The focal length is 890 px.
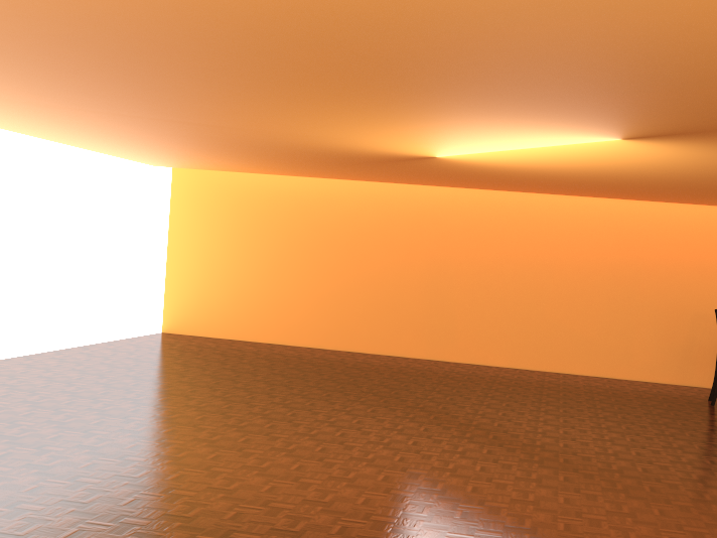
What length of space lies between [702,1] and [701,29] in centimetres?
26

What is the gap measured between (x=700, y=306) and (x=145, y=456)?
6.00m

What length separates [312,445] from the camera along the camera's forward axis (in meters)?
4.72

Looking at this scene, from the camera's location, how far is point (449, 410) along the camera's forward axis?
6.10 meters

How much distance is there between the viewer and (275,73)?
3.56 m

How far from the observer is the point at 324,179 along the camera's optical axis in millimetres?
9230

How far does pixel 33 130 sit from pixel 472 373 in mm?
4205

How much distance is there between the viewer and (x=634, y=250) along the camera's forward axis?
28.0 ft

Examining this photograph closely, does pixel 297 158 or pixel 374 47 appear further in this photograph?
pixel 297 158

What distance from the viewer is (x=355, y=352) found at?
9.16 m

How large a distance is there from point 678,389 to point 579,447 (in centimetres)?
342

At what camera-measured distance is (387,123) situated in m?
4.65

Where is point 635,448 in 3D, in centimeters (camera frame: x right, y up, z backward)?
(167, -108, -523)

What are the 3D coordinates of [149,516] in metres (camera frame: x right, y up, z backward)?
(-0.78, -0.92, -3.35)

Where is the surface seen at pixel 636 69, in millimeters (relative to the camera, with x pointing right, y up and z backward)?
(905, 650, -2889)

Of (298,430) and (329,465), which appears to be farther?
(298,430)

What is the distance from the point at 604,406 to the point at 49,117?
4436mm

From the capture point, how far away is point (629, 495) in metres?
4.13

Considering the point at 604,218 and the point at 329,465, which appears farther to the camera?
the point at 604,218

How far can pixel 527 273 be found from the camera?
877 centimetres

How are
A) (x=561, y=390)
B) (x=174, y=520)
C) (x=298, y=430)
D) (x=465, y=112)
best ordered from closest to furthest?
1. (x=174, y=520)
2. (x=465, y=112)
3. (x=298, y=430)
4. (x=561, y=390)

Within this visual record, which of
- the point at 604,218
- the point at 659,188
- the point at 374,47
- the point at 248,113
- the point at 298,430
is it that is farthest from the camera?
the point at 604,218

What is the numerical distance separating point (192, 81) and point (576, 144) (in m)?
2.08
